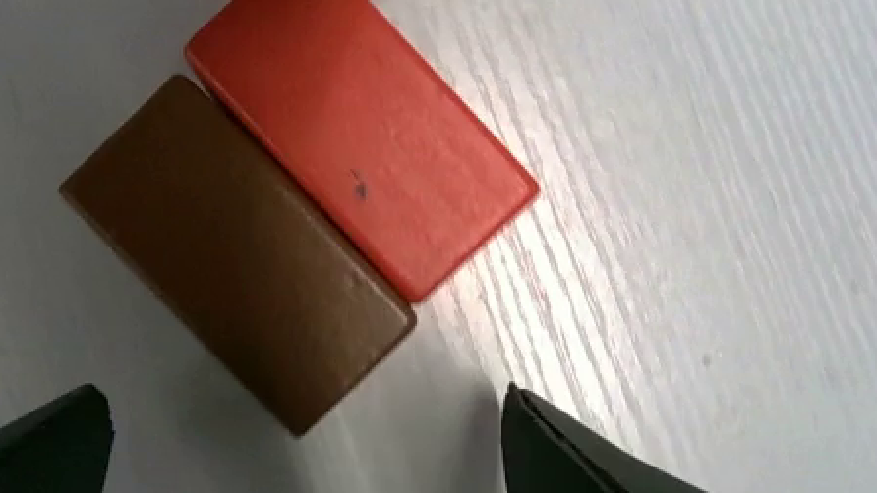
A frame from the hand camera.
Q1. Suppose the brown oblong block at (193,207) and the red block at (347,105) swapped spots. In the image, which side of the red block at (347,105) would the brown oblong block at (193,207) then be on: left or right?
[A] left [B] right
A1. B

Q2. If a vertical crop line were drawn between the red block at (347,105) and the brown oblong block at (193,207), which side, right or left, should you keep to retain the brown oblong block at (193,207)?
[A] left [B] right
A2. A

